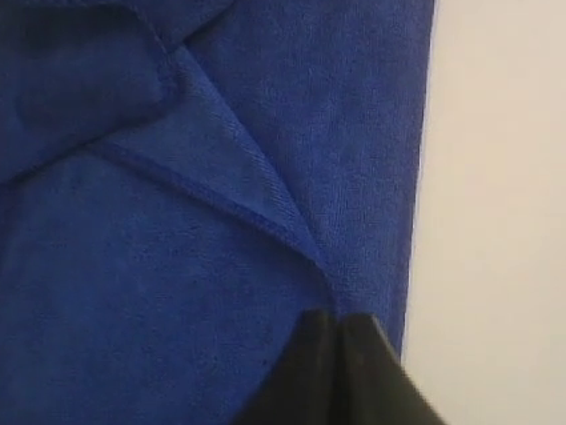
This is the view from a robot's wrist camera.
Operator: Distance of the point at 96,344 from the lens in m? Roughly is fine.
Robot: 0.25 metres.
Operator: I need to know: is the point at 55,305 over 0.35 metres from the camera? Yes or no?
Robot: No.
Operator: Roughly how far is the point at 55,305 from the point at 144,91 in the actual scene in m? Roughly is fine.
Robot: 0.09 metres.
